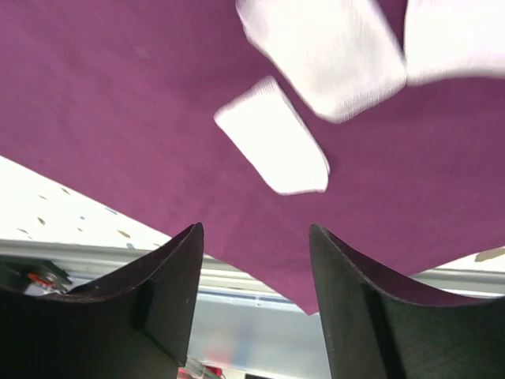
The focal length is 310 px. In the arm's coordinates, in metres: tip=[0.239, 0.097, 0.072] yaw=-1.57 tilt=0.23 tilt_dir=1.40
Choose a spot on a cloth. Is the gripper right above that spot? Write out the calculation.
Cloth: at (260, 120)
Spot straight below the gripper: (280, 148)
Offset right in the image ≈ -0.012 m
Offset up in the image ≈ 0.019 m
Image right, in the arm's axes = (cos(yaw), sin(yaw)) = (cos(-1.57), sin(-1.57)) = (0.001, -1.000)
Image up, in the arm's axes = (-sin(yaw), cos(yaw)) = (1.000, 0.001)
Move = offset right × image right + offset up × image up = -0.012 × (0.001, -1.000) + 0.019 × (1.000, 0.001) = (0.019, 0.012) m
New position = tip + move = (0.239, 0.097) + (0.019, 0.012) = (0.258, 0.109) m
Distance to move = √(0.019² + 0.012²) = 0.022 m
Lined up (within 0.02 m)? 0.022 ≥ 0.02, so no
